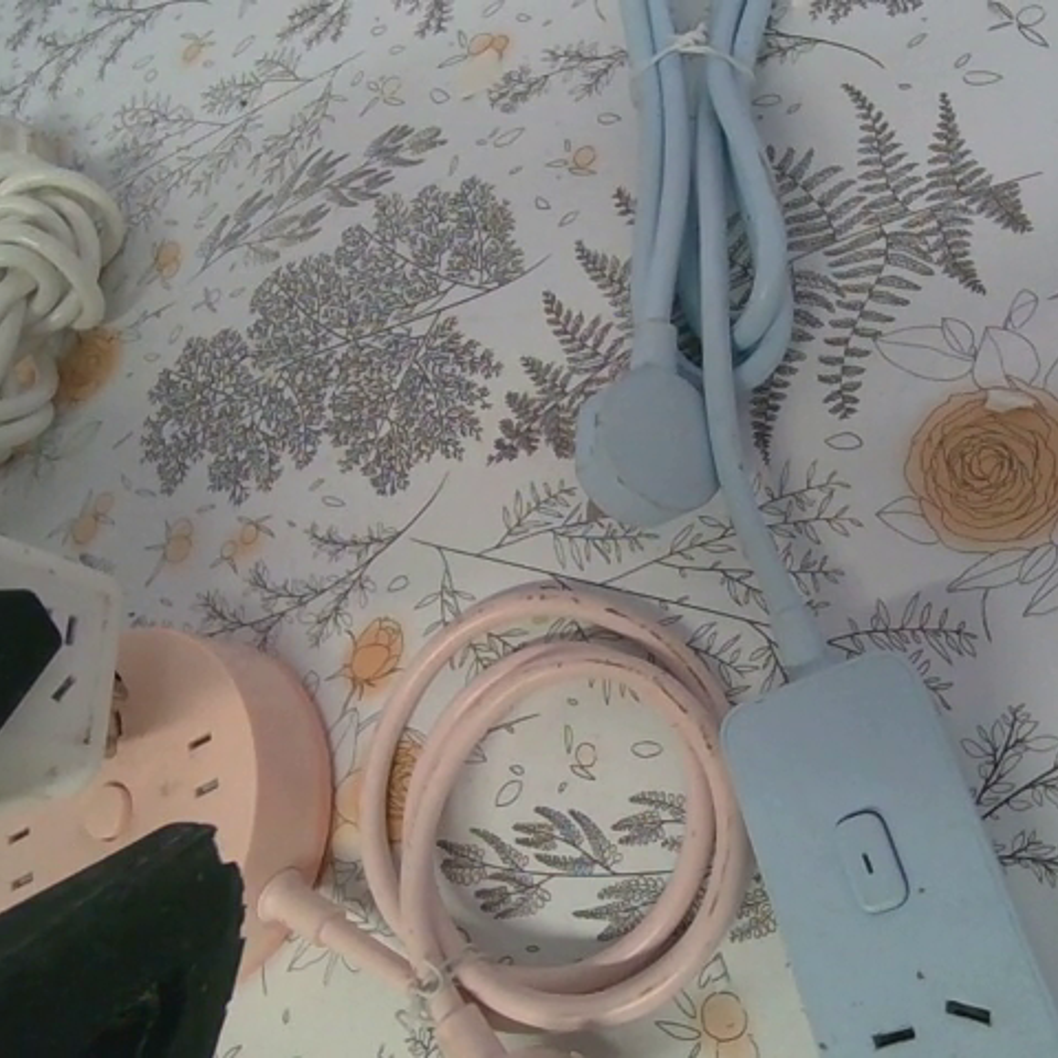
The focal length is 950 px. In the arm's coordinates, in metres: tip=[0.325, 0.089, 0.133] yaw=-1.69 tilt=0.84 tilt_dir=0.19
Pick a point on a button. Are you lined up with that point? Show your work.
Button: at (862, 838)
Where the gripper would land, going straight down: (860, 875)
Gap right in the image ≈ 0.001 m
Gap up in the image ≈ 0.007 m
Image right, in the arm's axes = (cos(yaw), sin(yaw)) = (cos(-1.69), sin(-1.69)) = (-0.119, -0.993)
Image up, in the arm's axes = (-sin(yaw), cos(yaw)) = (0.993, -0.119)
Move = gap right × image right + gap up × image up = 0.001 × (-0.119, -0.993) + 0.007 × (0.993, -0.119) = (0.007, -0.002) m
Target = tip + move = (0.325, 0.089) + (0.007, -0.002) = (0.332, 0.087) m
Length of the move = √(0.007² + (-0.002)²) = 0.007 m
Lined up (within 0.02 m)? 0.007 < 0.02, so yes
